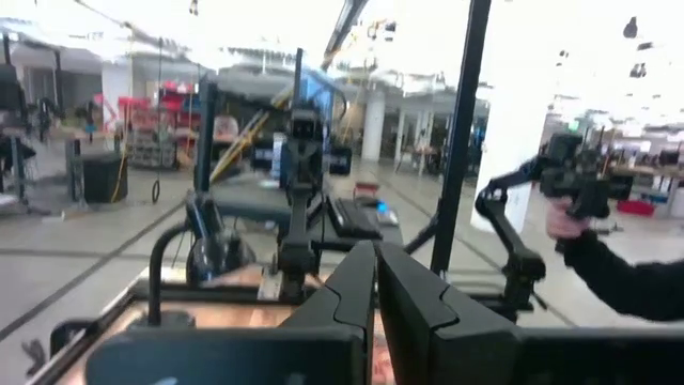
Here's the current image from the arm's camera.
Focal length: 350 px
Is the spot at pixel (271, 224) less than 70 centimetres out from the lens? nope
Between the spot at pixel (199, 183) and the spot at pixel (420, 345), which is at greater depth? The spot at pixel (199, 183), it's more distant.
The spot at pixel (67, 247) and the spot at pixel (199, 183): distance? I need it in centimeters. About 221 centimetres, straight-line.
Find the distance between the spot at pixel (649, 96) and the spot at pixel (105, 105). I need it in centimeters. Estimated: 624 centimetres.
Please report the distance between the lens and the spot at pixel (330, 29). I need it in centimeters. Its depth is about 403 centimetres.
